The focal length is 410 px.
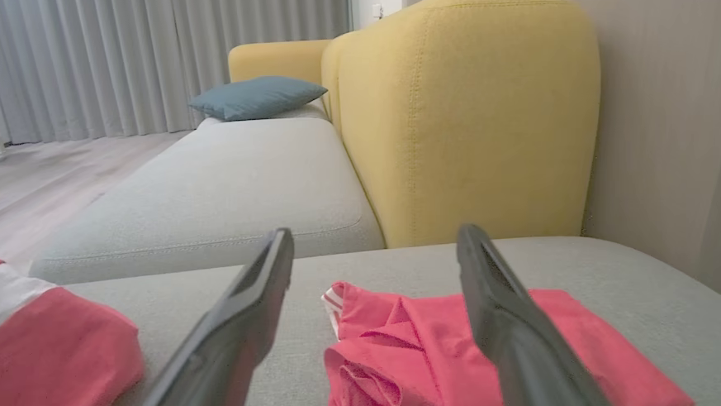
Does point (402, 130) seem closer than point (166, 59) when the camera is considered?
Yes

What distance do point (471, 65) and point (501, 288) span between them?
50.0cm

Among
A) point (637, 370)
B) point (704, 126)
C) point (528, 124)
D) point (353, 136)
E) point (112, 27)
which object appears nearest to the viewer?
point (637, 370)

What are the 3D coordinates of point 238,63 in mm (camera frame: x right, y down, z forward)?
(-834, -955, 2807)

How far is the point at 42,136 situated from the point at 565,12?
13.953 ft

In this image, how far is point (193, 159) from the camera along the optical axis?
995mm

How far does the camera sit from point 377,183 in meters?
0.72

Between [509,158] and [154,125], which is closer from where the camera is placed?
[509,158]

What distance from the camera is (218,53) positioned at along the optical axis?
138.22 inches

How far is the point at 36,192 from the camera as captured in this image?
2.12 m

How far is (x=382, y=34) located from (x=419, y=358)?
618 mm

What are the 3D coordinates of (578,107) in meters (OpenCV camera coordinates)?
(0.306, -0.134, 0.562)

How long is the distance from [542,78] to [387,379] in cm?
47.7

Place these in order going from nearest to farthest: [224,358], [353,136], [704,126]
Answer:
1. [224,358]
2. [704,126]
3. [353,136]

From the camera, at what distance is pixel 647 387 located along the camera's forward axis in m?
0.23

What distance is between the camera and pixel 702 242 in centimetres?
46.4

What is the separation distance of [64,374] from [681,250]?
2.068ft

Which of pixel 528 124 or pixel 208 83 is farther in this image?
pixel 208 83

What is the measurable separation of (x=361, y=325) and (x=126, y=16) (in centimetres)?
390.3

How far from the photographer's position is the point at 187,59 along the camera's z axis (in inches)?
137.33

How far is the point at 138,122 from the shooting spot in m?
3.59

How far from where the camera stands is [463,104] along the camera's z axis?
0.54 metres

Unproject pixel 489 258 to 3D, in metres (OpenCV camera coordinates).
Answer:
(0.029, 0.013, 0.091)
